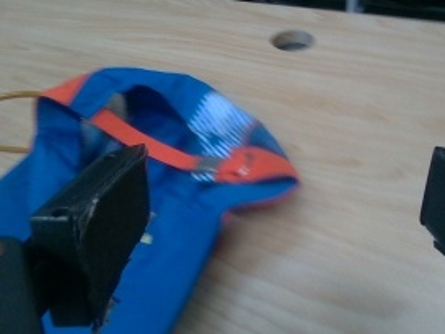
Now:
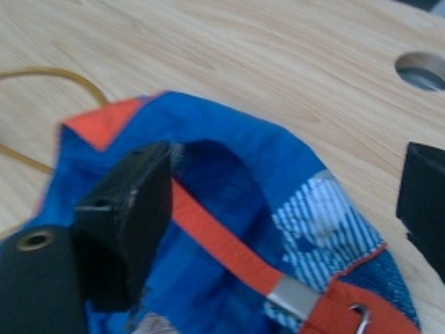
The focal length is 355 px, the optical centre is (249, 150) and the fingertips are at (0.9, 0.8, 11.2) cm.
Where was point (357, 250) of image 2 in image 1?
[243, 127]
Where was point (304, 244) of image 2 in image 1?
[212, 137]
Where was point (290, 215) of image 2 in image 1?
[199, 121]
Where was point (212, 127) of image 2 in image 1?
[139, 79]
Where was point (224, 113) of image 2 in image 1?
[146, 73]
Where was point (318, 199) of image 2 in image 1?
[213, 106]
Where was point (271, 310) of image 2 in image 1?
[197, 176]
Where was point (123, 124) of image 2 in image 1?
[80, 87]
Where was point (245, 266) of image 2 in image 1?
[178, 160]
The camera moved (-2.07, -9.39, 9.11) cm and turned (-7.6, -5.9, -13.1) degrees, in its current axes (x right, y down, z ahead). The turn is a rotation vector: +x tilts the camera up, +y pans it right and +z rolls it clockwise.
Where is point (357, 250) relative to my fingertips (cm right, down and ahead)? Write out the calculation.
Same point in image 1: (243, 127)
Lens distortion: small
Corrected for the turn = (243, 127) rotated by (7.6, 5.9, 13.1) degrees = (291, 83)
Parallax in y = 83 − 250 = -167 px
Pixels from centre = 83 − 150 = -67 px
Depth = (focal length × move down − pixels from centre × move ahead) ÷ parallax = (355 × (-9.39) − (-67) × 9.11) ÷ (-167) = (-3333.45 − (-610.37)) ÷ (-167) = -2723.08 ÷ (-167) = 16.3 cm
Right of the camera = (x − centre x) × depth ÷ focal length = (357 − 249) × 16.3 ÷ 355 = 5.0 cm
Down from the camera = (y − centre y) × depth ÷ focal length = (250 − 150) × 16.3 ÷ 355 = 4.6 cm
Offset = (right, down, depth) − fingertips = (5.0, 4.6, 16.3) − (0.9, 0.8, 11.2) = (4.1, 3.8, 5.1) cm
Between the fingers? no
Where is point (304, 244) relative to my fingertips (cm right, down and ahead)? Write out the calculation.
Same point in image 1: (212, 137)
Lens distortion: small
Corrected for the turn = (212, 137) rotated by (7.6, 5.9, 13.1) degrees = (258, 86)
Parallax in y = 86 − 244 = -158 px
Pixels from centre = 86 − 150 = -64 px
Depth = (focal length × move down − pixels from centre × move ahead) ÷ parallax = (355 × (-9.39) − (-64) × 9.11) ÷ (-158) = (-3333.45 − (-583.04)) ÷ (-158) = -2750.41 ÷ (-158) = 17.4 cm
Right of the camera = (x − centre x) × depth ÷ focal length = (304 − 249) × 17.4 ÷ 355 = 2.7 cm
Down from the camera = (y − centre y) × depth ÷ focal length = (244 − 150) × 17.4 ÷ 355 = 4.6 cm
Offset = (right, down, depth) − fingertips = (2.7, 4.6, 17.4) − (0.9, 0.8, 11.2) = (1.8, 3.8, 6.2) cm
Between the fingers? no
